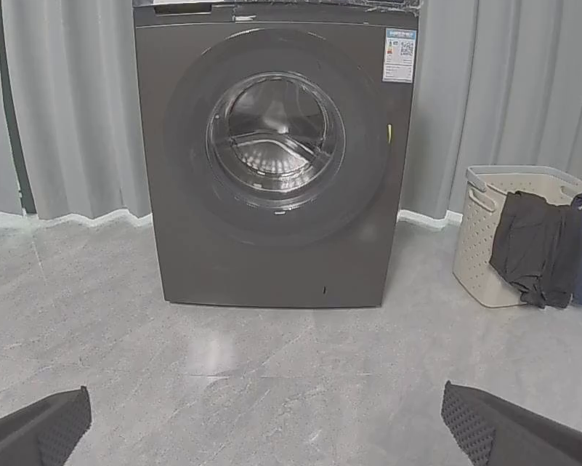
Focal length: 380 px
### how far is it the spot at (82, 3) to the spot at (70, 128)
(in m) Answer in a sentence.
I'd say 0.46 m.

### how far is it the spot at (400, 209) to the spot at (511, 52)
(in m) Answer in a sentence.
The distance is about 0.75 m.

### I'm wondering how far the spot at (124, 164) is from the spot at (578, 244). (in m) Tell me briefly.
Just about 1.49 m.

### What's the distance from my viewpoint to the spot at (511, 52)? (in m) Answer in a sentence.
It's about 1.21 m away.

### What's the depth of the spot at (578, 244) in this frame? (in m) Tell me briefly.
0.92 m from the camera.

